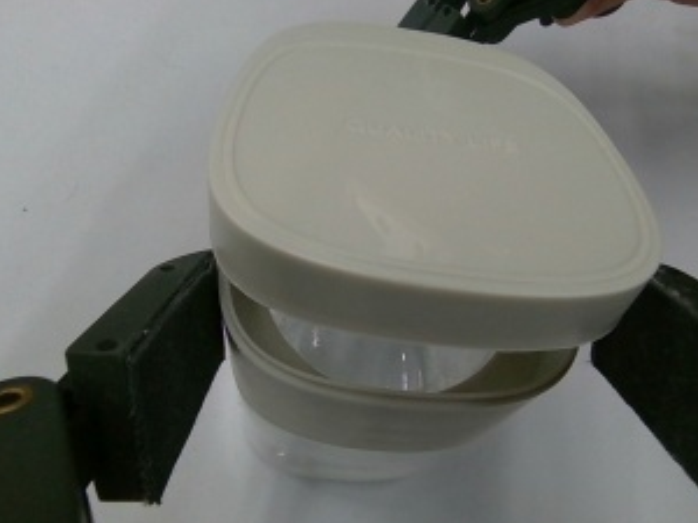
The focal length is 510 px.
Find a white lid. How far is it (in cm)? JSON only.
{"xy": [431, 217], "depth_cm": 7.3}
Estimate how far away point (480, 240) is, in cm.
7.2
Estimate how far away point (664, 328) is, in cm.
8.3
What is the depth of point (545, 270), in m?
0.071
